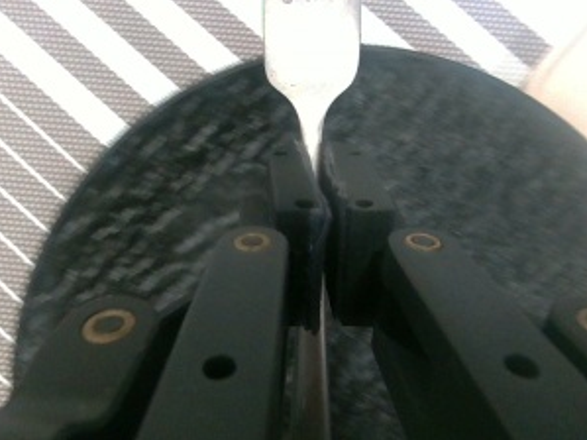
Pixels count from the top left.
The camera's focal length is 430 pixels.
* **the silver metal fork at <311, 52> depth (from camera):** 12 centimeters.
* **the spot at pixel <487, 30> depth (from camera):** 16 centimeters.
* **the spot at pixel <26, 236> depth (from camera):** 15 centimeters.
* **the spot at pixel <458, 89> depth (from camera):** 13 centimeters.
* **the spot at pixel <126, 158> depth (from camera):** 13 centimeters.
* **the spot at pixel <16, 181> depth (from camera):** 16 centimeters.
